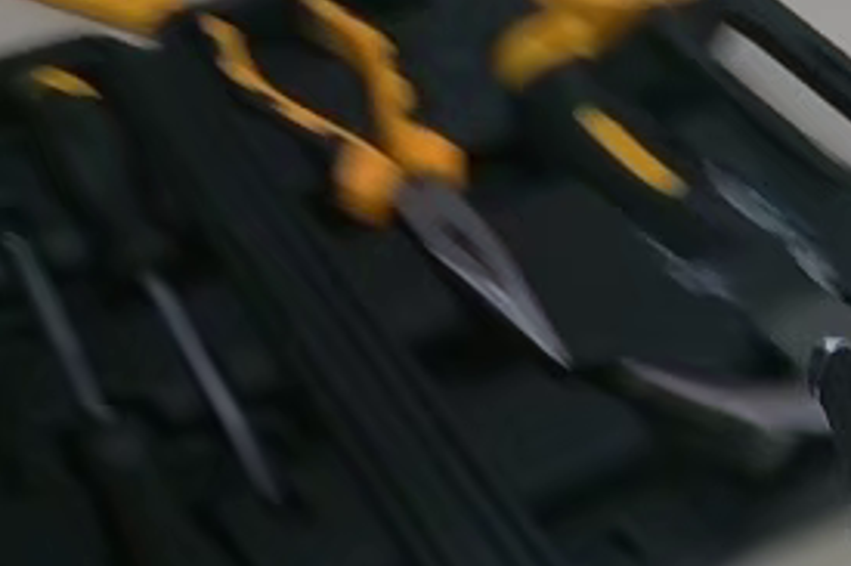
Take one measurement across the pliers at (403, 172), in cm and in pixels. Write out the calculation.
Real span ≈ 3.5 cm
Opposite edges: (349, 219), (443, 138)
Span in pixels = √((443 - 349)² + (219 - 138)²) = 124 px
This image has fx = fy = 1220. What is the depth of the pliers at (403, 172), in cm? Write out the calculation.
Depth = focal length × real span / span in pixels = 1220 × 3.5 / 124 = 34.4 cm
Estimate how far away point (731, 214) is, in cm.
32.7
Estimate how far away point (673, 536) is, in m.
0.27
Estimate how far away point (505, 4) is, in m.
0.39
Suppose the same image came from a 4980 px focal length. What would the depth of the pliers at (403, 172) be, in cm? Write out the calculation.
Depth = focal length × real span / span in pixels = 4980 × 3.5 / 124 = 140.6 cm
